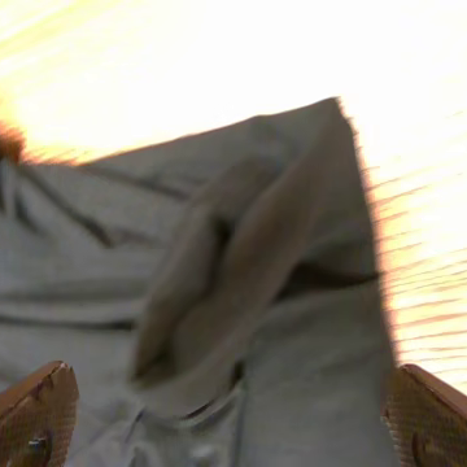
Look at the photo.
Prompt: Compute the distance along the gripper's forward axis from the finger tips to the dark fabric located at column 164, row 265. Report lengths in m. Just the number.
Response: 0.145

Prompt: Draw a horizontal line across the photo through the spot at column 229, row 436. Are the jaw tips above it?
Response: yes

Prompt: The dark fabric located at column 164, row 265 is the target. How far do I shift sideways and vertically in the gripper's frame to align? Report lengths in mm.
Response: 40 to the left and 49 down

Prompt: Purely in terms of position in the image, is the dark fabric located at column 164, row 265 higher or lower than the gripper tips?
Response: higher

